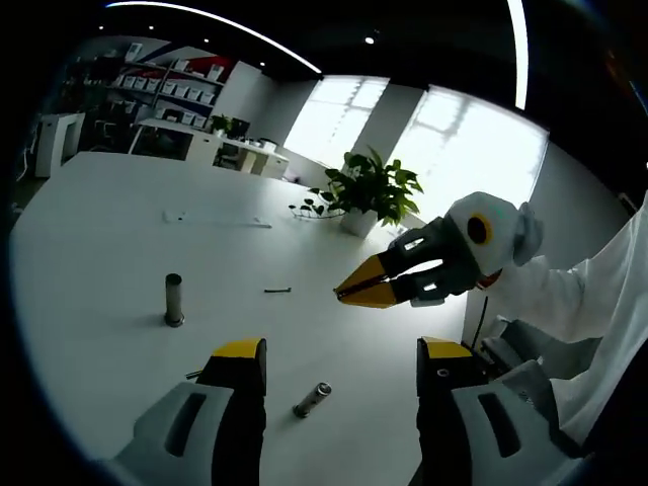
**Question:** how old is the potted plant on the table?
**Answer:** i can't tell the plant's age from a photo.

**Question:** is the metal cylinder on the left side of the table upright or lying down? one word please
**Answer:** upright

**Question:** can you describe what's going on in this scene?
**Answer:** a gripper's view looks over a large white table with a few small metal parts on it and a leafy potted plant near the far edge. another robot gripper with yellow tips reaches in from the right. behind the table there are bright windows, desks and shelves in what looks like an office.

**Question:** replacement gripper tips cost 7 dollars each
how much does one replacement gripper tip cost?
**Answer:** 7 dollars

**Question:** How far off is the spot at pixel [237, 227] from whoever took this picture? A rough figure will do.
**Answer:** approximately 47 cm

